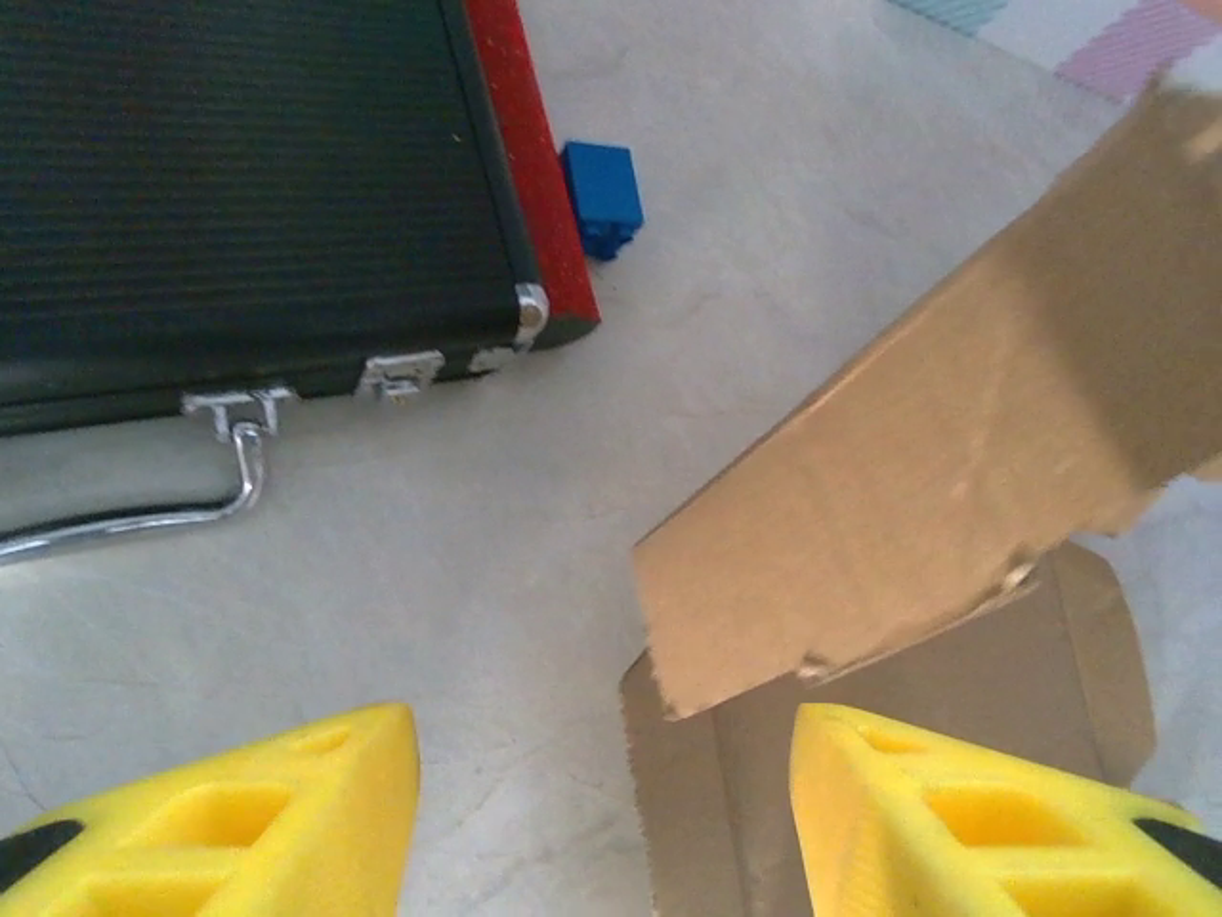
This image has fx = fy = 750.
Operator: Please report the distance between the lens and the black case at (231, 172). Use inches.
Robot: 8.8 inches
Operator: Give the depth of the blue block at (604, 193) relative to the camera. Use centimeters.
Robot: 32.5 centimeters
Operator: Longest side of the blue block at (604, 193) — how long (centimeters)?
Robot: 4.8 centimeters
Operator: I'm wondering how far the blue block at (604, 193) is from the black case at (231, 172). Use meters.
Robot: 0.154 meters
